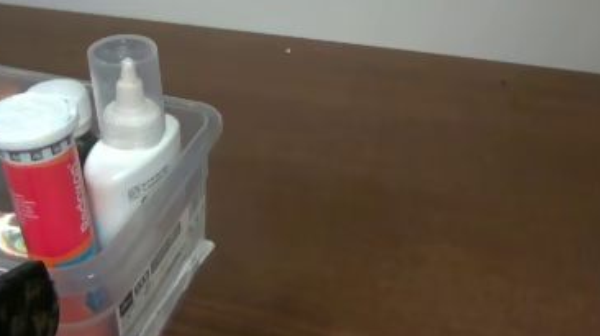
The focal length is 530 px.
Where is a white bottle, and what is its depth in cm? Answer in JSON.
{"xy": [136, 151], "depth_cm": 25.5}
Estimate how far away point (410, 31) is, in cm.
62.4
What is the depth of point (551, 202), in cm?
39.4
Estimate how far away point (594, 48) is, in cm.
59.7
